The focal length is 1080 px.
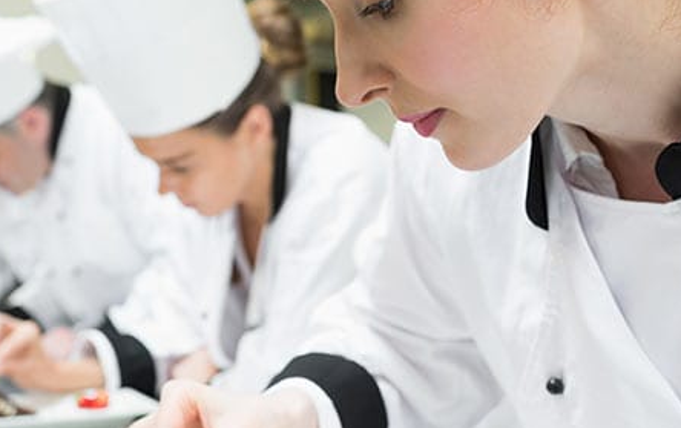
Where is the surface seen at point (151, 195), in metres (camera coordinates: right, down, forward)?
(-0.46, -0.05, 2.61)

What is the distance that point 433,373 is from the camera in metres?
1.21

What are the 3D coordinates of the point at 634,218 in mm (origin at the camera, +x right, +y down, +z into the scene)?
(248, 5, 952)

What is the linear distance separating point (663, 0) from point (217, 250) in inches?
49.0

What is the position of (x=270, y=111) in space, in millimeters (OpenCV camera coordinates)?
(-127, -184, 1964)

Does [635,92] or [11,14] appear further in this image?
[11,14]

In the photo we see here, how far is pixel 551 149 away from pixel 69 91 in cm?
210

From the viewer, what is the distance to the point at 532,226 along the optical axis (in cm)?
103

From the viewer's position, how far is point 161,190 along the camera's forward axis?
1917 millimetres

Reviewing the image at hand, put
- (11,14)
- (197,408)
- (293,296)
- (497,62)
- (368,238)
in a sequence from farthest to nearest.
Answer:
(11,14)
(293,296)
(368,238)
(197,408)
(497,62)

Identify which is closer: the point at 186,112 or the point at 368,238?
the point at 368,238

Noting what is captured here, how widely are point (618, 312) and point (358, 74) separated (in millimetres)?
310

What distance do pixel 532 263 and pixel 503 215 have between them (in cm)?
6

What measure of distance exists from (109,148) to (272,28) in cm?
65

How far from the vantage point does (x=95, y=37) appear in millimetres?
1840

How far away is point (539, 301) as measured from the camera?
102cm

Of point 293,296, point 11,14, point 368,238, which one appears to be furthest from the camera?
point 11,14

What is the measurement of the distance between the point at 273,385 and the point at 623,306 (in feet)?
1.16

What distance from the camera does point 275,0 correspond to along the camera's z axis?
248 cm

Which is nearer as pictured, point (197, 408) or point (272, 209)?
point (197, 408)

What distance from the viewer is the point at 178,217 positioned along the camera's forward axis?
232 cm

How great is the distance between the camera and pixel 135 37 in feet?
5.92

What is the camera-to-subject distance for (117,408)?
5.28 feet
